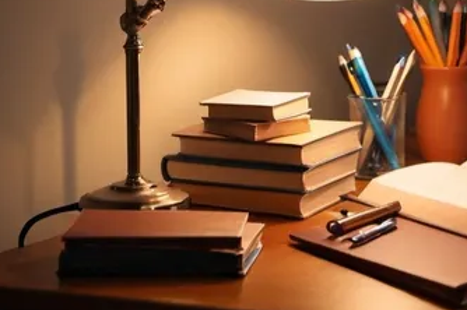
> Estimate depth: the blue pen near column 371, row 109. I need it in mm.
1532 millimeters
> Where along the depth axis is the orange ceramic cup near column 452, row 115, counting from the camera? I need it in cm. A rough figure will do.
161 centimeters
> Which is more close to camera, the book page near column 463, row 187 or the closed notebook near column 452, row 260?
the closed notebook
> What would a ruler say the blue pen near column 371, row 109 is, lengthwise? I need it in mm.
151 millimeters
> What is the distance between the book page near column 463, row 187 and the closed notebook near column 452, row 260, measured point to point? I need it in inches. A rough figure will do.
7 inches
